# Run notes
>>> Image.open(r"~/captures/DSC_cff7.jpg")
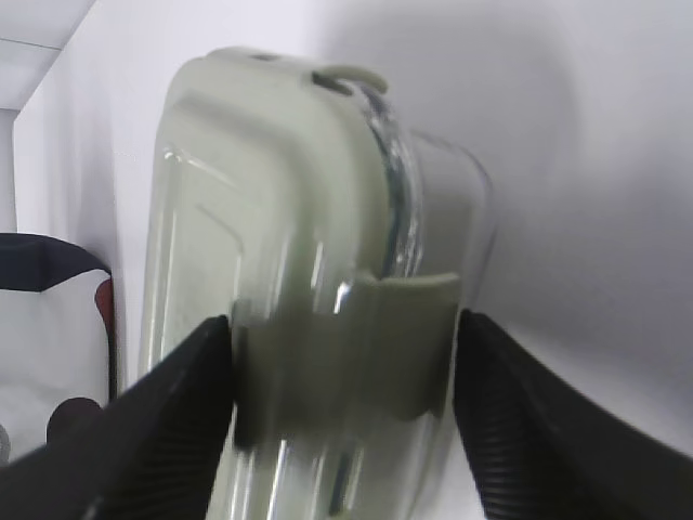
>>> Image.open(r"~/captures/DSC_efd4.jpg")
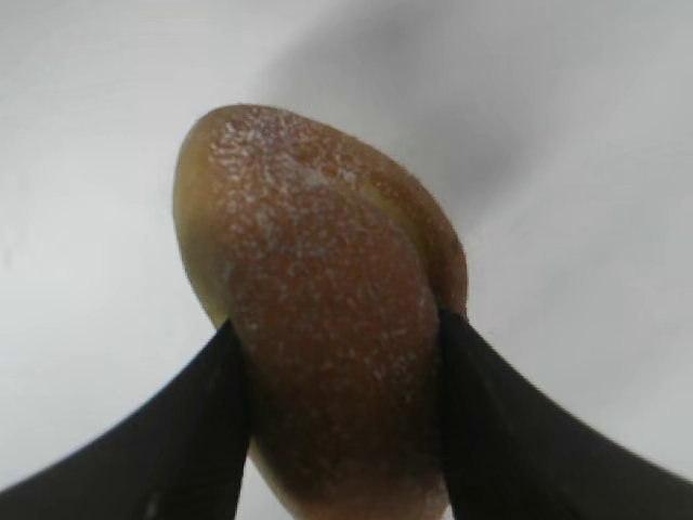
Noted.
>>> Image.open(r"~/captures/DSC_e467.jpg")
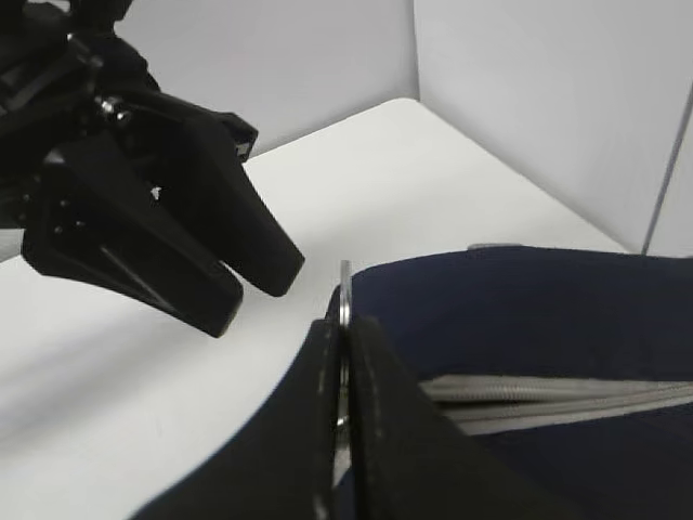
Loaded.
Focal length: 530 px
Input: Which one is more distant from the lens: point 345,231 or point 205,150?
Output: point 345,231
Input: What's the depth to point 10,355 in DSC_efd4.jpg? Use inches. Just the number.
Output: 9.1
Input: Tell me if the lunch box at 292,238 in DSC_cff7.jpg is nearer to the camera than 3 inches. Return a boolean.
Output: false
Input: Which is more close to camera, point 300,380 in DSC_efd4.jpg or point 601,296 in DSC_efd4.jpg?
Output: point 300,380 in DSC_efd4.jpg
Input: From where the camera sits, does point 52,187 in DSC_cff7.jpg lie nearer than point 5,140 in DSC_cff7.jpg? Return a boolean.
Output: true
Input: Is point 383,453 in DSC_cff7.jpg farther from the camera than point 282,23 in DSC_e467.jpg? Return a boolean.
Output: false
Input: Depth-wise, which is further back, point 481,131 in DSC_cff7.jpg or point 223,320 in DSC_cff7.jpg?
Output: point 481,131 in DSC_cff7.jpg
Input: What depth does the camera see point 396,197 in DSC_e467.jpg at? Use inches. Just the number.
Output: 23.8
